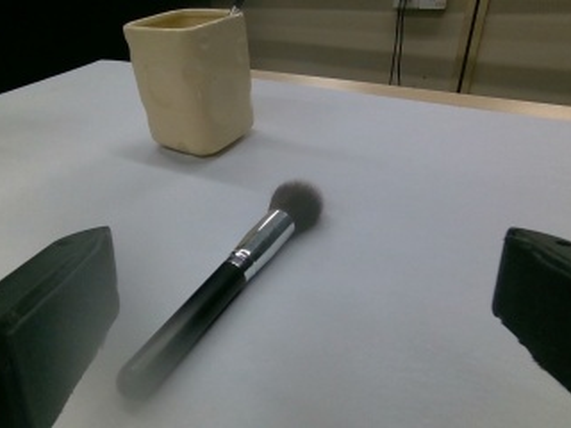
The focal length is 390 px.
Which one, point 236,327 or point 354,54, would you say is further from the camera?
point 354,54

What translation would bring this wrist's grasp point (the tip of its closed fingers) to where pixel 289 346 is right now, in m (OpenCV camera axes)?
(-0.002, 0.057, 0.073)

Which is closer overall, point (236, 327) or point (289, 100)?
point (236, 327)

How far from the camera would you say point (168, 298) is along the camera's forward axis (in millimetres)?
213

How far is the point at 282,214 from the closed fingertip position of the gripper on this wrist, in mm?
128

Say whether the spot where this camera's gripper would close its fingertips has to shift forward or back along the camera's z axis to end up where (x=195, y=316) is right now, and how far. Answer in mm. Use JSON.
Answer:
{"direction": "forward", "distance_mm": 74}

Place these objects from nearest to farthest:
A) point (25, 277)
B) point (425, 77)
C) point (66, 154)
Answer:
1. point (25, 277)
2. point (66, 154)
3. point (425, 77)

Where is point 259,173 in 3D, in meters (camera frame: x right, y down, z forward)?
(-0.022, -0.033, 0.318)

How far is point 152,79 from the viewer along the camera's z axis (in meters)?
0.31

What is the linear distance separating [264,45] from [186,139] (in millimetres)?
1493

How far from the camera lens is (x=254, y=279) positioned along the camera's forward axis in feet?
0.73

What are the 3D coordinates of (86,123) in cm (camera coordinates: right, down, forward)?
(-22.7, -10.3, 43.1)

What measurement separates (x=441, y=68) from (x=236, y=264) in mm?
1450

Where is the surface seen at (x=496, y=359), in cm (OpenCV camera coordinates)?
(9.4, 6.5, 17.6)

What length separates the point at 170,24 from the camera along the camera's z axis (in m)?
0.35

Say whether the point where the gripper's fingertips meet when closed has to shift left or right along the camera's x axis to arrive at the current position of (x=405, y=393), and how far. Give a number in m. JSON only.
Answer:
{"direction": "right", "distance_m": 0.047}

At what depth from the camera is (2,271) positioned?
0.24 m

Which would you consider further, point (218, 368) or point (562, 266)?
point (218, 368)

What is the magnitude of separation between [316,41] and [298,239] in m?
1.50

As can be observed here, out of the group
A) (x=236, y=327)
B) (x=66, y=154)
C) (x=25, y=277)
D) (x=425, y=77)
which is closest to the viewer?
(x=25, y=277)

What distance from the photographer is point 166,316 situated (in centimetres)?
20.3

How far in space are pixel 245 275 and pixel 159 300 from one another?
0.05 meters

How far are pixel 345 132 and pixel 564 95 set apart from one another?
4.258 ft

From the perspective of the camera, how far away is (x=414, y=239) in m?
0.24

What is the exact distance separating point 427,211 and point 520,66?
1.34 m

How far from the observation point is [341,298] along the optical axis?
0.21 m

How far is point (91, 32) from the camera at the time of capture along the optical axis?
42.41 inches
